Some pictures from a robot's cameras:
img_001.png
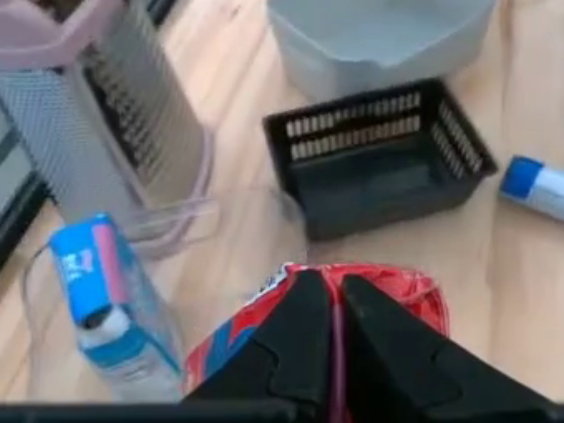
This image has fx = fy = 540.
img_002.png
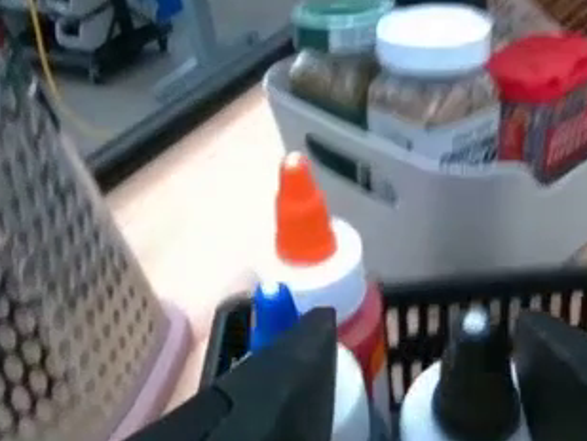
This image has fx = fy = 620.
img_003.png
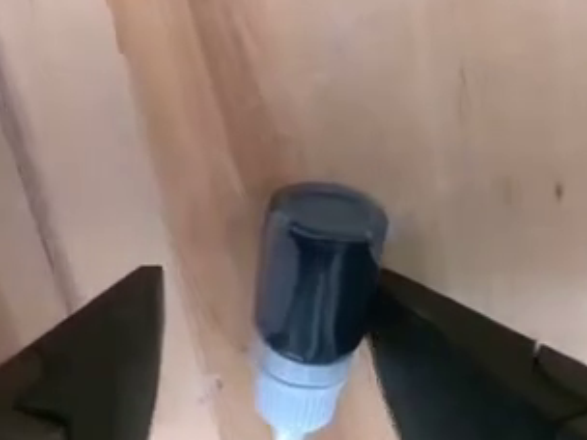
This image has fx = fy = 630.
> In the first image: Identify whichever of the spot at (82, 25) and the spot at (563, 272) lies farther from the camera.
the spot at (563, 272)
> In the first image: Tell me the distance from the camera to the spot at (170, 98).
42.5 centimeters
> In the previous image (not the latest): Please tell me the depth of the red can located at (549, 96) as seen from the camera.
24.0 centimeters
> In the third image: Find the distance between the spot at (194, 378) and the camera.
12.4 centimeters
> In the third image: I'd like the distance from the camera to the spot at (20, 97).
10.7 centimeters
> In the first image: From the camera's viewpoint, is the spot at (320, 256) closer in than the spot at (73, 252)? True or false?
false
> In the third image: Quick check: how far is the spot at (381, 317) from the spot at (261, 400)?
2.6 centimeters
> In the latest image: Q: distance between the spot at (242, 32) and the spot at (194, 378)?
6.8 centimeters
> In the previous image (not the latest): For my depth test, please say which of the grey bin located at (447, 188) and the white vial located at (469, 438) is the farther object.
the grey bin
